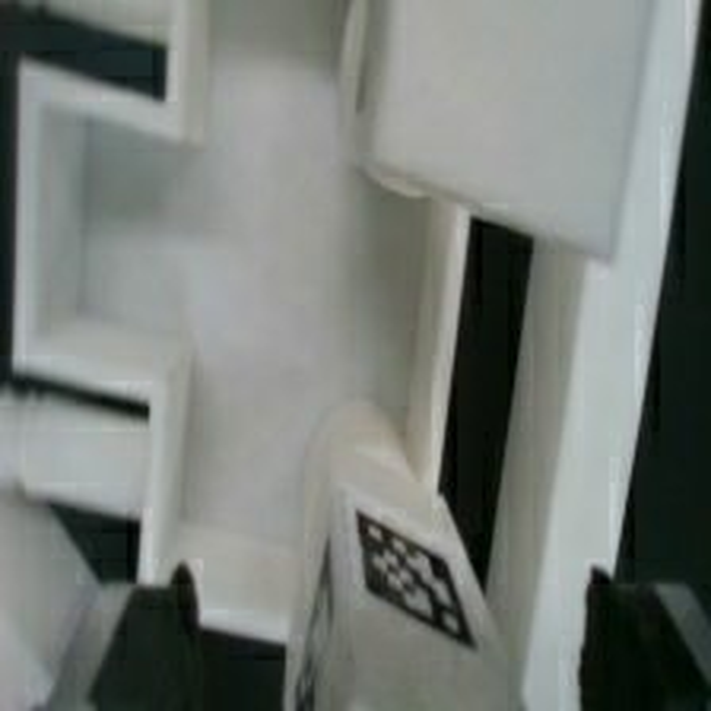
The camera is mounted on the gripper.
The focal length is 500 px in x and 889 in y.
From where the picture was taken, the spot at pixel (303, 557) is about 5.8 in away.
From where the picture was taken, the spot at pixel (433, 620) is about 3.4 in away.
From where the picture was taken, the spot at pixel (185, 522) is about 5.9 in away.
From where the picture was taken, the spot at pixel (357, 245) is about 5.7 in away.
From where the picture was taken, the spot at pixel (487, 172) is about 2.3 in away.
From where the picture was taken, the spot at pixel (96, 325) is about 5.3 in away.
